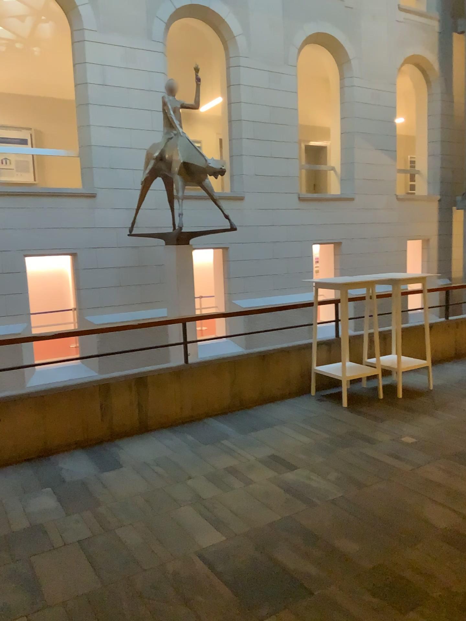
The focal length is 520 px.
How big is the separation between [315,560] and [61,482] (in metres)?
1.81

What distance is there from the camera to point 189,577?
7.89 ft

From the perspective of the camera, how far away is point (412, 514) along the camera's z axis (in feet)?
9.46

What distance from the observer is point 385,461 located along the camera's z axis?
3.59 meters

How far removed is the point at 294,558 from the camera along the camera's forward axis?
253 centimetres

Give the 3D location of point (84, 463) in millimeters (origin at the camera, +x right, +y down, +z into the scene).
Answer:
(-1069, 1161, 3748)

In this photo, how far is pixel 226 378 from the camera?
16.0ft

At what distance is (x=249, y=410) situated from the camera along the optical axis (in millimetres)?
4965

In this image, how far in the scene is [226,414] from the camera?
4.82 meters

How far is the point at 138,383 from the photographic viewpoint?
14.5 ft

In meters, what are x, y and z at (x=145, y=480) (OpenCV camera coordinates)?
(-0.57, 1.17, 3.43)

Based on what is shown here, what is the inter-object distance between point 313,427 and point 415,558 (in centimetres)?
187

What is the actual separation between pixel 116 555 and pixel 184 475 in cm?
92

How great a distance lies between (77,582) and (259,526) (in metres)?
0.97

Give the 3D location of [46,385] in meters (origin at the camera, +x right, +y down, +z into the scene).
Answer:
(-1.48, 0.66, 4.12)

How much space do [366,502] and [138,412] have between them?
212cm

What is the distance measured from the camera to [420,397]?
500 centimetres
